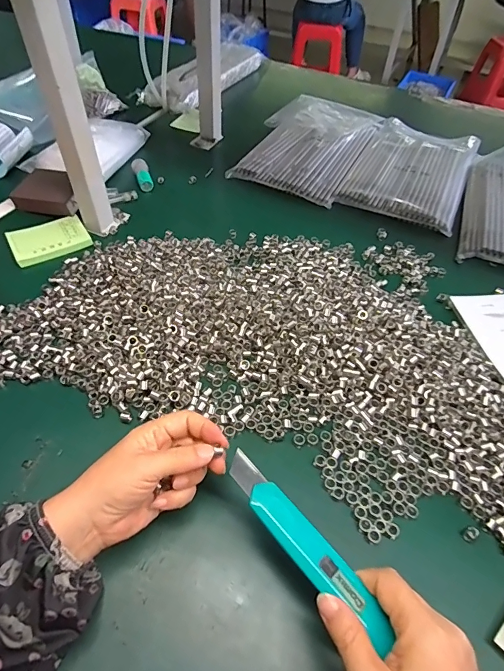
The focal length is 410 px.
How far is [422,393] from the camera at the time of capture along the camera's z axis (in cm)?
41.3

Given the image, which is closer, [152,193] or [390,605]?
[390,605]

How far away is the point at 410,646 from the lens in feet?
0.741

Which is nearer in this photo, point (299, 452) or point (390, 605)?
point (390, 605)

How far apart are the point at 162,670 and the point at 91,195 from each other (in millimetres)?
515

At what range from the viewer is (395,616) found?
0.242 metres

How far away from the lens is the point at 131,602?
0.300 meters

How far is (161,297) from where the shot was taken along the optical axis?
469 millimetres

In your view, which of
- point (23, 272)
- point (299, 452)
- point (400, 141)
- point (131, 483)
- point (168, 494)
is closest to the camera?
point (131, 483)

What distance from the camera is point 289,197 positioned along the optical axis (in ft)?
2.233

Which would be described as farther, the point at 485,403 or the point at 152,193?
the point at 152,193

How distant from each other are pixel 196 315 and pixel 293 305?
11.2 centimetres

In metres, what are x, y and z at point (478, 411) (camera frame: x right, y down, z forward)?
(0.221, 0.075, 0.404)

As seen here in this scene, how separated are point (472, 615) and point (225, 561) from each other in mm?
187

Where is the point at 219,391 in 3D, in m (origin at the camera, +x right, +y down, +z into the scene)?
(-0.033, 0.057, 0.415)

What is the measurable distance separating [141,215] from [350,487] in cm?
49.4

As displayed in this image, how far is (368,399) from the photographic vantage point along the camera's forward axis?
0.416 meters

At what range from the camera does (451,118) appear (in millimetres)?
923

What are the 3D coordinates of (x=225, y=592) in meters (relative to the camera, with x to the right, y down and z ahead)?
(-0.020, 0.191, 0.308)

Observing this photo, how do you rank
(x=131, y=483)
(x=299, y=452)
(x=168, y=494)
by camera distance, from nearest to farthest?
(x=131, y=483), (x=168, y=494), (x=299, y=452)

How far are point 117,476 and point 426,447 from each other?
274mm

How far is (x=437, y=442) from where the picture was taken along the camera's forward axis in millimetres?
388

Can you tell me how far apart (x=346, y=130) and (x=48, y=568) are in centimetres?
81.6
